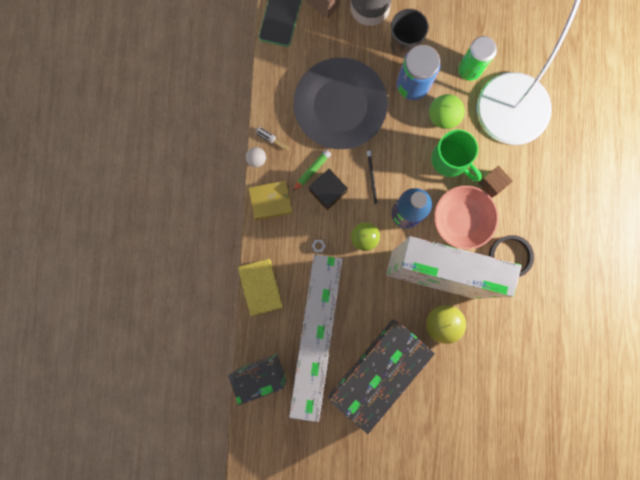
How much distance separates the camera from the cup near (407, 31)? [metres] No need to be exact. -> 1.5
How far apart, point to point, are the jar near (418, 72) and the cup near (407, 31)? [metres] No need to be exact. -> 0.2
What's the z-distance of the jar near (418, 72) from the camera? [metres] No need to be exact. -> 1.4
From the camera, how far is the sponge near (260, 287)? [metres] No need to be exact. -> 1.5
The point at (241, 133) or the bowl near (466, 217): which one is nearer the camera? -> bowl near (466, 217)
